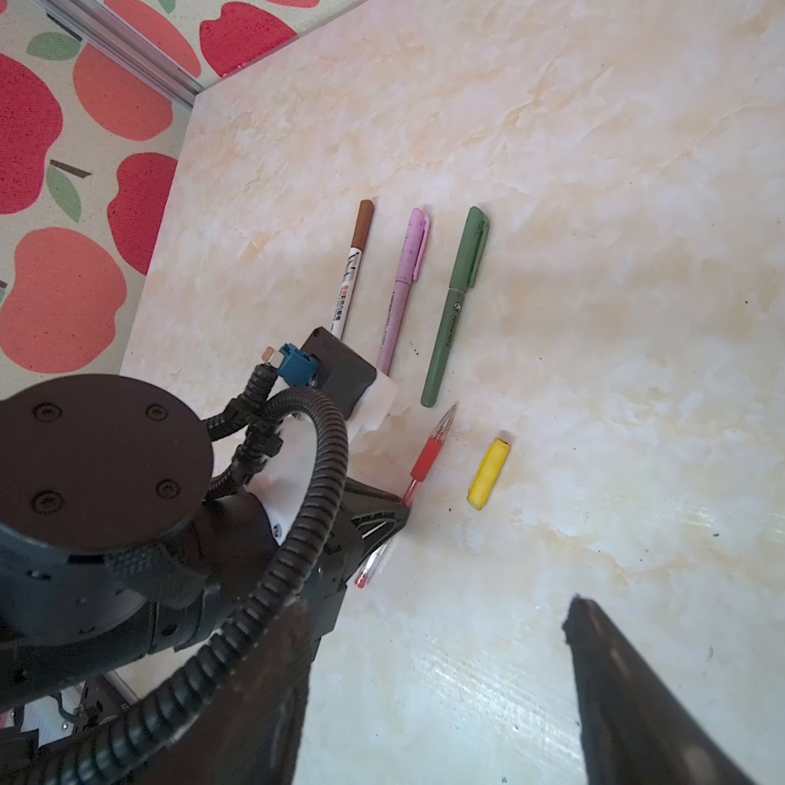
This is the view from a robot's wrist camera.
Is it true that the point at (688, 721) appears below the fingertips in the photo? Yes
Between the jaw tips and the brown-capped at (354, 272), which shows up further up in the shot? The brown-capped at (354, 272)
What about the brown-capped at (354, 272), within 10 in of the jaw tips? No
